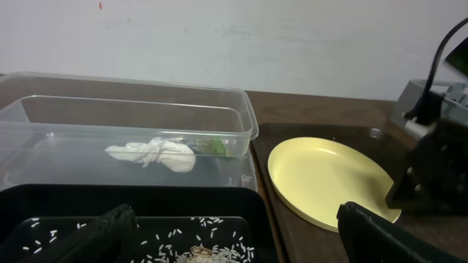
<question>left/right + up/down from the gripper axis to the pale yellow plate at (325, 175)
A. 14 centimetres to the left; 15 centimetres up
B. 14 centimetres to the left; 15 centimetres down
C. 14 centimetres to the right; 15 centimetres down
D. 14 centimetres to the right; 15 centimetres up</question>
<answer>C</answer>
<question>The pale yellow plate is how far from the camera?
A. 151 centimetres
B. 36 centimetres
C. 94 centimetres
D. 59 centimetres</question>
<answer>B</answer>
